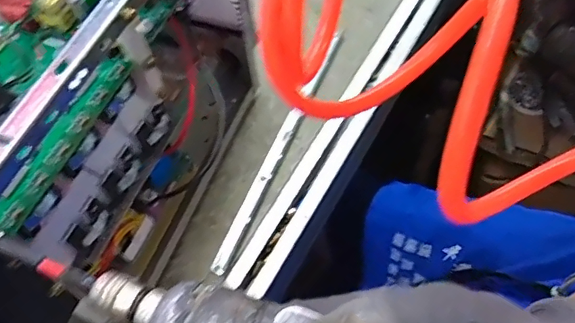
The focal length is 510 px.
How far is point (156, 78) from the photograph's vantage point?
37.8 centimetres

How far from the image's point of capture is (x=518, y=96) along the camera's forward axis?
0.974 m

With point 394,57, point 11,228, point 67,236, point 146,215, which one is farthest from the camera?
point 394,57

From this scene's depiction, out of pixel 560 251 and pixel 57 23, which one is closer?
pixel 57 23

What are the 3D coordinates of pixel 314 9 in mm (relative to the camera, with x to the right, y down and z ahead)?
(34, -191, 636)

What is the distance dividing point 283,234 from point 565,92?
73.4 cm

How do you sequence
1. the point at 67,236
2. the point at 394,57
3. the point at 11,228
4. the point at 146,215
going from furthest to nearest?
the point at 394,57 → the point at 146,215 → the point at 67,236 → the point at 11,228

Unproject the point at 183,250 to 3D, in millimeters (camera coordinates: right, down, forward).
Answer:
(-98, 84, 477)

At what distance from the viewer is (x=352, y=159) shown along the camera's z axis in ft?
1.668

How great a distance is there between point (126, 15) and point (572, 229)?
17.87 inches

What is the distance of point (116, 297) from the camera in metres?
0.214

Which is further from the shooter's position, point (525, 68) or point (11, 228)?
point (525, 68)

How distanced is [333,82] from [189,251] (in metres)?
0.246

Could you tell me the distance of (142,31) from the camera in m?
0.351

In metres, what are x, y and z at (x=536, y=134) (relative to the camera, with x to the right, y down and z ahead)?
(0.475, -0.051, 0.967)

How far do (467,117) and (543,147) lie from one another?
0.916 m

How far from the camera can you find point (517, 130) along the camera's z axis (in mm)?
983

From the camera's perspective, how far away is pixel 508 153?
0.955 m

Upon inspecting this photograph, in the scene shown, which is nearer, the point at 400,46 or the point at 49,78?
the point at 49,78

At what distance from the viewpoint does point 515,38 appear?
3.464 ft

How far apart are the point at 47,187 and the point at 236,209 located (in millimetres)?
221

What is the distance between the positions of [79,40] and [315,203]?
26.9cm

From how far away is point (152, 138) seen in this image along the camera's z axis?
40.5 cm
